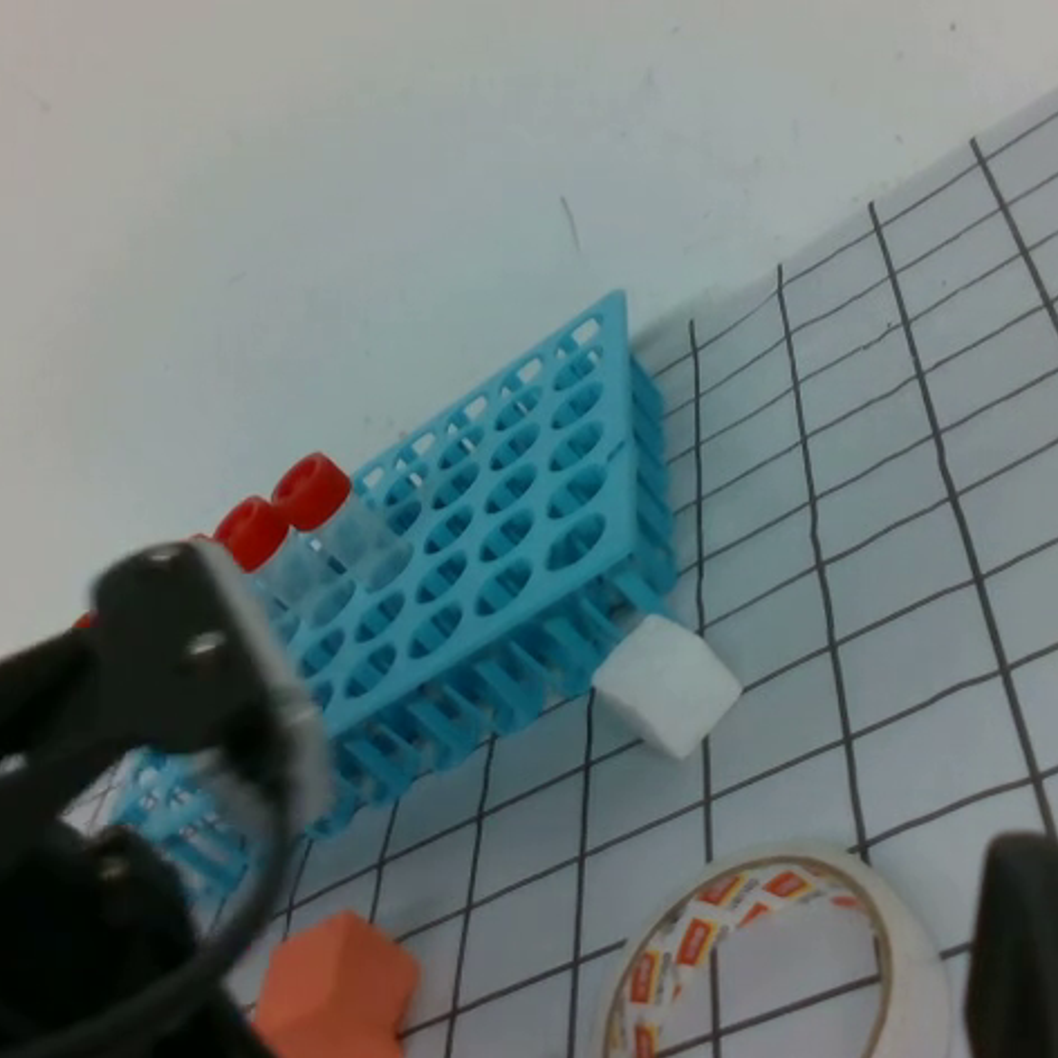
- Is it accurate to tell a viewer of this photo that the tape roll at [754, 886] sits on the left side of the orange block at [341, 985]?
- No
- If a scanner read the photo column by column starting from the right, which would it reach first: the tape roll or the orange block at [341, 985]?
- The tape roll
